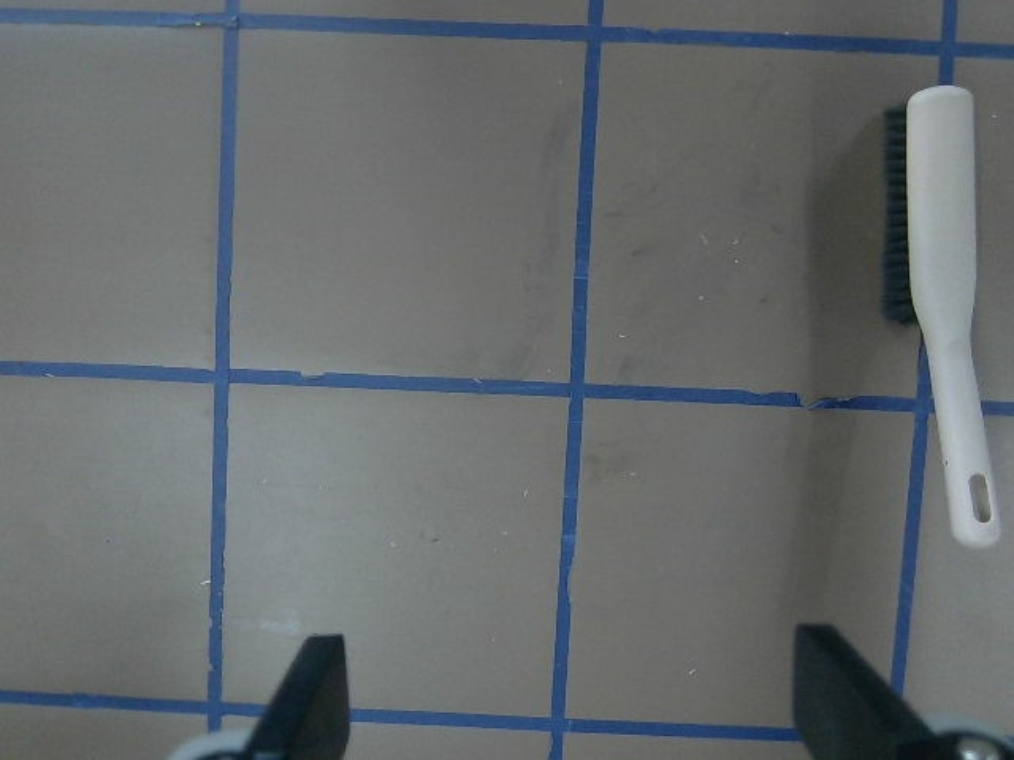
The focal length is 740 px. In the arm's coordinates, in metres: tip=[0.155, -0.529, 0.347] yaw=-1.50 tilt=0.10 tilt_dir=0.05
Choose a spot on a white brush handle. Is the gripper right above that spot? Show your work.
White brush handle: pixel (941, 125)
Spot straight below the gripper: (532, 465)
Offset right in the picture: about 0.250 m
Offset up in the picture: about 0.207 m
Picture right, in the arm's axes = (cos(yaw), sin(yaw)) = (cos(-1.50), sin(-1.50)) = (0.071, -0.997)
Picture up, in the arm's axes = (-sin(yaw), cos(yaw)) = (0.997, 0.071)
Move = offset right * picture right + offset up * picture up = 0.250 * (0.071, -0.997) + 0.207 * (0.997, 0.071) = (0.224, -0.235) m
Goal = tip + move = (0.155, -0.529) + (0.224, -0.235) = (0.379, -0.764) m
Length of the move = sqrt(0.224^2 + (-0.235)^2) = 0.325 m
Lined up (within 0.02 m)? 0.325 >= 0.02, so no
